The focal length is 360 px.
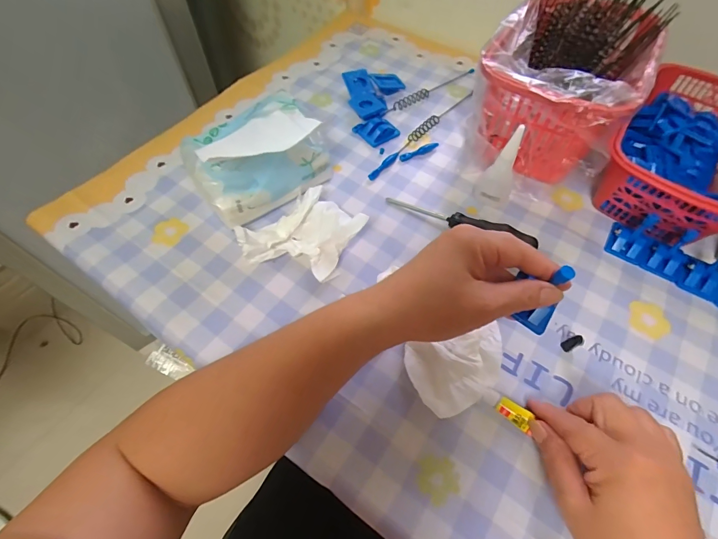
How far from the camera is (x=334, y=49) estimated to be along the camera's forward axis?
56.3 centimetres

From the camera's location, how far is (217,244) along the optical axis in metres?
0.37

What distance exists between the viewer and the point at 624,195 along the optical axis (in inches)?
14.37

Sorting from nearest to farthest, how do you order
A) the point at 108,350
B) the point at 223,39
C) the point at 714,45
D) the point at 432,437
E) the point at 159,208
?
the point at 432,437 → the point at 159,208 → the point at 714,45 → the point at 223,39 → the point at 108,350

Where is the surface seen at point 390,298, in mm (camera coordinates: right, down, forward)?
(20, 18, 228)

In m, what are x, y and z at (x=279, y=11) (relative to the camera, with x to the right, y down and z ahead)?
(-0.160, -0.521, 0.733)

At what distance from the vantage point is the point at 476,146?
42.5 centimetres

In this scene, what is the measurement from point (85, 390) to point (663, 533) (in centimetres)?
137.1

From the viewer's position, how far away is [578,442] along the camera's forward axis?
9.30 inches

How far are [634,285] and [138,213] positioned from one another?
1.695 feet

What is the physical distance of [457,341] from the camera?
1.038ft

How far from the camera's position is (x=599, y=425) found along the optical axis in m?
0.25

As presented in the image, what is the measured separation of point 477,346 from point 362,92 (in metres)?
0.36

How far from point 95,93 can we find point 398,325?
30.44 inches

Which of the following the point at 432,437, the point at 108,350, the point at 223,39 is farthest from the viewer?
the point at 108,350

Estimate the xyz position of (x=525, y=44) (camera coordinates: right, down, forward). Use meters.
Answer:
(0.190, -0.257, 0.415)

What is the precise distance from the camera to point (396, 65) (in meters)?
0.55

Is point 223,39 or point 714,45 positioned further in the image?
point 223,39

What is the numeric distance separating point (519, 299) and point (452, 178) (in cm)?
23.1

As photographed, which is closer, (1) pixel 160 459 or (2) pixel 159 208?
(1) pixel 160 459

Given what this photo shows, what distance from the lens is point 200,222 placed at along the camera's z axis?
0.39m

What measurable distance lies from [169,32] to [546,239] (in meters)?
0.62

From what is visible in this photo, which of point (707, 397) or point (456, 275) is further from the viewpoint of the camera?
point (707, 397)
